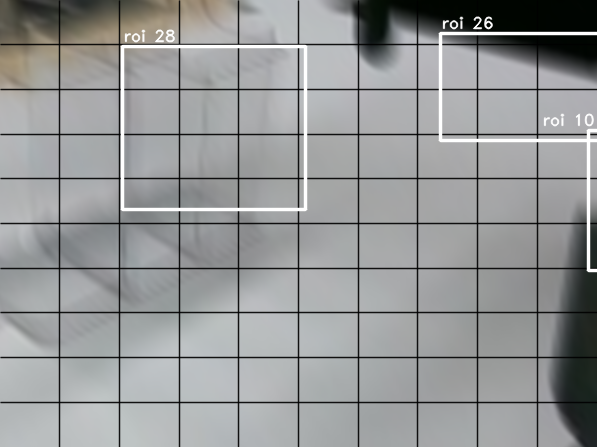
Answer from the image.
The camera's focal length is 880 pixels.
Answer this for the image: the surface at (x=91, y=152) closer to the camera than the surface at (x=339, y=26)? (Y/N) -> Y
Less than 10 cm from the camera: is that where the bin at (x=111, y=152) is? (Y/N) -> N
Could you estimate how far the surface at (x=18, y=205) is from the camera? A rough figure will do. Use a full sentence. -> The camera is separated from the surface at (x=18, y=205) by 29 cm.
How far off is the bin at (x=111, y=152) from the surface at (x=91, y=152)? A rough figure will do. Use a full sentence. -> A straight line from the surface at (x=91, y=152) to the bin at (x=111, y=152) would be 1 cm long.
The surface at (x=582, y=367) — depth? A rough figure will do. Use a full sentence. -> The surface at (x=582, y=367) lies at roughly 10 cm from the camera.
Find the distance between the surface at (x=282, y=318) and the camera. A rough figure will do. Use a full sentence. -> The depth of the surface at (x=282, y=318) is 35 cm.
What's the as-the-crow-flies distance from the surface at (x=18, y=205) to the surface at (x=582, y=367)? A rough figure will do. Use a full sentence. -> Between the surface at (x=18, y=205) and the surface at (x=582, y=367), the distance is 23 cm.
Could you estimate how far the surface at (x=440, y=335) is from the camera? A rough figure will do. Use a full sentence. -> The surface at (x=440, y=335) is at a depth of 35 cm.
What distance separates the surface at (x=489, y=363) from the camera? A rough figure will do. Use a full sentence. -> The estimated depth of the surface at (x=489, y=363) from the camera is 34 cm.
